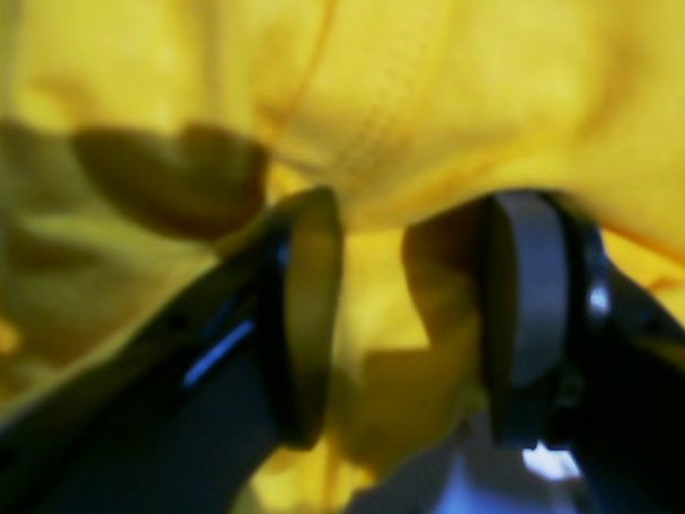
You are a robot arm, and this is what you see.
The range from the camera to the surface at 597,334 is 8 cm.
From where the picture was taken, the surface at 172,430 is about 8 cm away.
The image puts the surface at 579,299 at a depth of 8 cm.
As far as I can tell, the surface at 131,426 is 7 cm from the camera.
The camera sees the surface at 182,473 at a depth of 8 cm.
